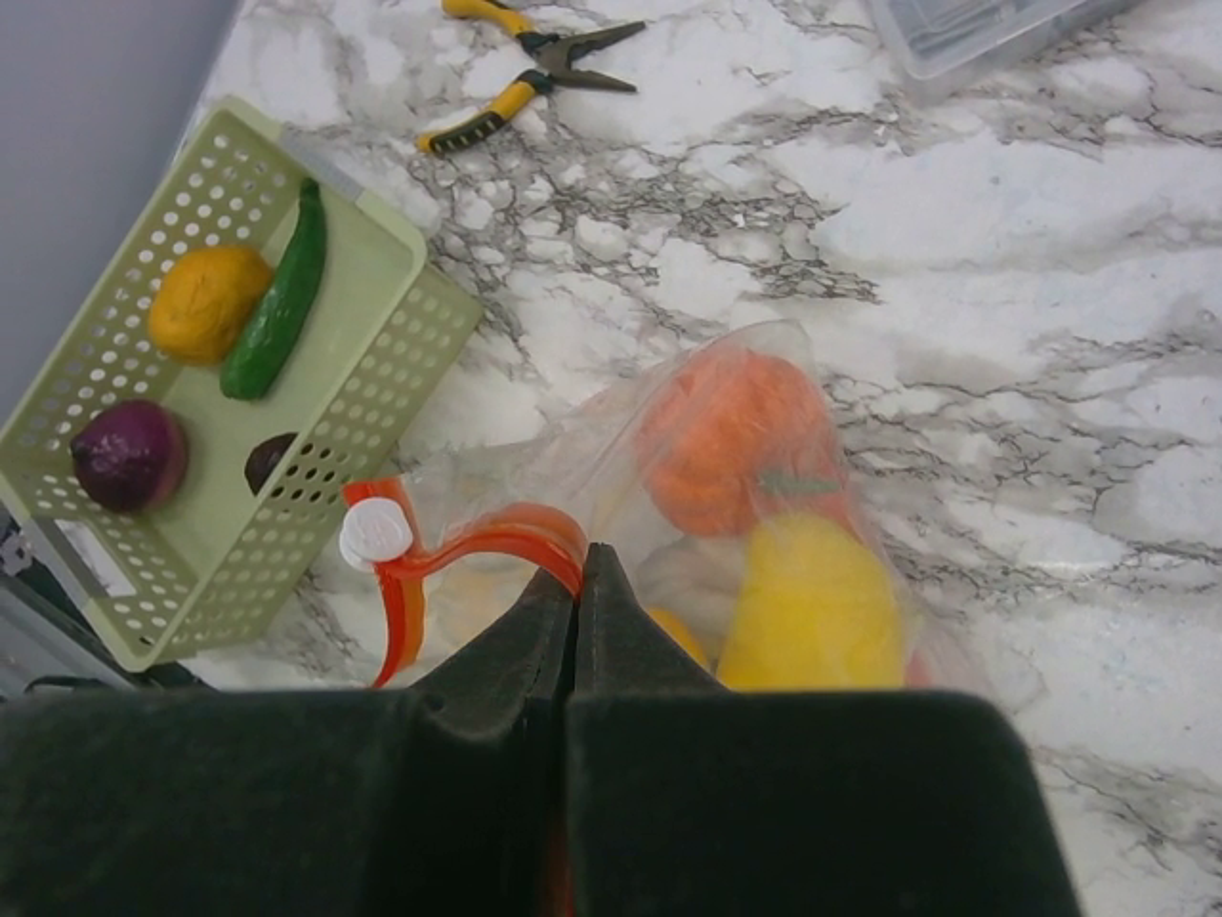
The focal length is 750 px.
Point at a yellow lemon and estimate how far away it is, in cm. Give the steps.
Pixel: (210, 295)
Edge pixels: (173, 356), (237, 245)
Apparent size = sqrt((237 - 173)^2 + (356 - 245)^2) = 128 px
Real size ≈ 8.4 cm
Depth = focal length * real size / apparent size = 750 * 8.4 / 128 = 49.2 cm
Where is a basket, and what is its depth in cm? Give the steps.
Pixel: (401, 348)
Edge pixels: (78, 603), (363, 189)
Apparent size = sqrt((363 - 78)^2 + (603 - 189)^2) = 503 px
Real size ≈ 29.4 cm
Depth = focal length * real size / apparent size = 750 * 29.4 / 503 = 43.8 cm
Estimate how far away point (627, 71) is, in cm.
45.8
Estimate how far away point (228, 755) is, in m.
0.03
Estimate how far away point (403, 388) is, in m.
0.45
